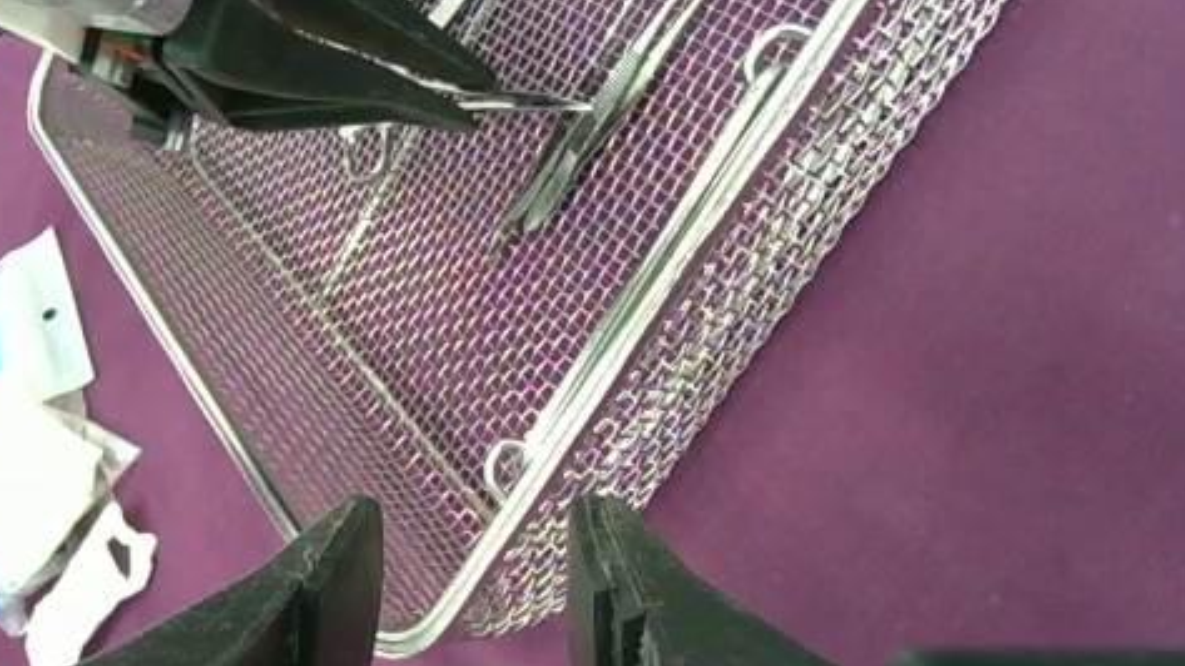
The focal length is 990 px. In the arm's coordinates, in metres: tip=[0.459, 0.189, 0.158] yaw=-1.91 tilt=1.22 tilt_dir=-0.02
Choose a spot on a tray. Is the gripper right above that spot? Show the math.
Tray: pixel (755, 163)
Spot straight below the gripper: (826, 556)
Gap right in the picture ≈ 0.021 m (measured parallel to the ground, though from here the point appears left of the landing spot)
Gap up in the picture ≈ 0.074 m
Picture right, in the arm's axes = (cos(yaw), sin(yaw)) = (cos(-1.91), sin(-1.91)) = (-0.333, -0.943)
Picture up, in the arm's axes = (-sin(yaw), cos(yaw)) = (0.943, -0.333)
Move = gap right × picture right + gap up × picture up = 0.021 × (-0.333, -0.943) + 0.074 × (0.943, -0.333) = (0.063, -0.044) m
New position = tip + move = (0.459, 0.189) + (0.063, -0.044) = (0.522, 0.145) m
Distance to move = √(0.063² + (-0.044)²) = 0.077 m
Lined up (within 0.02 m)? 0.077 ≥ 0.02, so no
